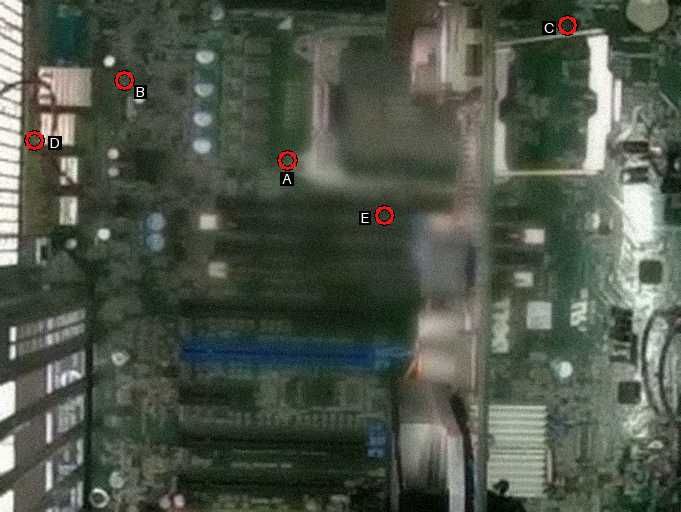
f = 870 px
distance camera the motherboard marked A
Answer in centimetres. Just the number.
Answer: 40.9
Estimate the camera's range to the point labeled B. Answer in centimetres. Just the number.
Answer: 41.1
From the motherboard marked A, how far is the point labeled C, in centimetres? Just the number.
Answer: 14.6
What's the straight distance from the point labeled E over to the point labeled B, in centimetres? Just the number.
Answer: 13.7
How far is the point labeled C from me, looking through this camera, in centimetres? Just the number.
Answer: 40.3
